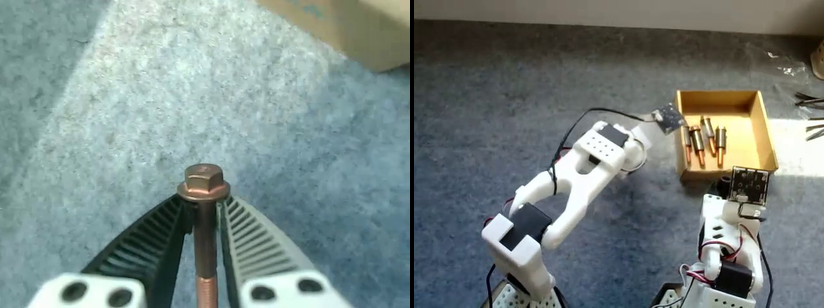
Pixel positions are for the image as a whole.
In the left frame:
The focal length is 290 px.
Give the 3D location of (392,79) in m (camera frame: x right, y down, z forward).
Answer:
(0.084, -0.033, 0.130)

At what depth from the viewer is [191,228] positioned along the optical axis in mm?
118

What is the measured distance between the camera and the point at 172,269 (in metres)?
0.099

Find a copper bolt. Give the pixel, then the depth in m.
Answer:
(204, 186), 0.115 m

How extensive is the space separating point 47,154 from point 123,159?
0.157 feet

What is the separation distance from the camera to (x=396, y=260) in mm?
139

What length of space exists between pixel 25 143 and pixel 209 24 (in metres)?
0.127

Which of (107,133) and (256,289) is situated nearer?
(256,289)

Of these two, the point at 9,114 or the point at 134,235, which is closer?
the point at 134,235

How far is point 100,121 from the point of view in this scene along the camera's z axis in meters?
0.162

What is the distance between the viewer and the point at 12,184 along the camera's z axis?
17.8 cm

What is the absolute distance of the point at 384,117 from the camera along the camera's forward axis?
0.133 meters

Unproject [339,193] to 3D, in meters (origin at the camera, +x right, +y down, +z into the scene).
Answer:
(0.065, 0.019, 0.141)

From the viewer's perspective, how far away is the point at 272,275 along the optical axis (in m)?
0.081

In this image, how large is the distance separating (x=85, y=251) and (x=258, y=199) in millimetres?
108

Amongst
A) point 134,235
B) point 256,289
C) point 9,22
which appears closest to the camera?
point 256,289

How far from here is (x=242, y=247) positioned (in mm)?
92

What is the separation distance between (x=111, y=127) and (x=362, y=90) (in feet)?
0.421
